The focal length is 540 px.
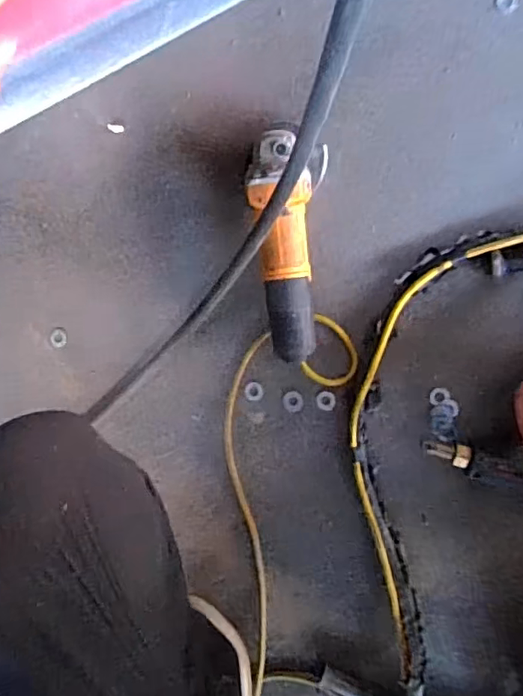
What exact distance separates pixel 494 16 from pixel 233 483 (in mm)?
652

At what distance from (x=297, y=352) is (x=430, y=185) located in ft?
0.865

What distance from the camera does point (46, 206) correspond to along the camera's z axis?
745 mm

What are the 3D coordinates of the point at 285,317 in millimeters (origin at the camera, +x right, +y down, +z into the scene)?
(29, -36, 633)

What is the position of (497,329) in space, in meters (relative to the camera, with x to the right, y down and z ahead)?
(0.270, -0.021, 0.620)

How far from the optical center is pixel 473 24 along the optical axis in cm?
64.8

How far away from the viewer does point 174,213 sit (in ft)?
2.329

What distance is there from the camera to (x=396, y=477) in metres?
0.660

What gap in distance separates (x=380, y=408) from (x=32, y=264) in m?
0.506

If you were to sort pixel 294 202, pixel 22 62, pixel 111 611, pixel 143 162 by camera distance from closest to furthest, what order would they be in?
1. pixel 22 62
2. pixel 111 611
3. pixel 294 202
4. pixel 143 162

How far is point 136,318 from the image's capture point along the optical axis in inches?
28.23

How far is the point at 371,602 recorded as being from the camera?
648mm

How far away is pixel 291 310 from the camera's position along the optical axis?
0.629m

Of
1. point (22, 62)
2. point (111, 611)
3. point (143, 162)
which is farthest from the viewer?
point (143, 162)

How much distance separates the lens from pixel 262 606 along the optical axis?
2.239 feet

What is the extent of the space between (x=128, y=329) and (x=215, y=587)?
35.4cm

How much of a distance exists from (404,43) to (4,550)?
0.682 meters

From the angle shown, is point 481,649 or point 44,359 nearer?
point 481,649

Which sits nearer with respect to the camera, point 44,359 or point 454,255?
point 454,255

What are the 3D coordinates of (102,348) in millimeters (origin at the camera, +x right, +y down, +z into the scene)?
(-214, 1, 726)

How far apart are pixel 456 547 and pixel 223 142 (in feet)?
1.913

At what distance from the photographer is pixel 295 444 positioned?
0.683 m

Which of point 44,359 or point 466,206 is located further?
point 44,359
